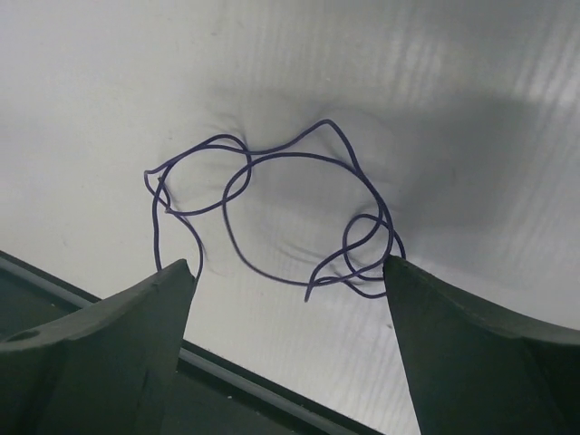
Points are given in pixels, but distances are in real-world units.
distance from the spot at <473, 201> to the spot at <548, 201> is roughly 1 inch
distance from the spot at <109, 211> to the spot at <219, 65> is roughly 5 inches
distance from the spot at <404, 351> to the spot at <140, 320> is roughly 4 inches
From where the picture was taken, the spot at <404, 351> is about 5 inches away.
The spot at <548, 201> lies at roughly 5 inches from the camera.
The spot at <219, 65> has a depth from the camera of 6 inches.
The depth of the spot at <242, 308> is 9 inches.
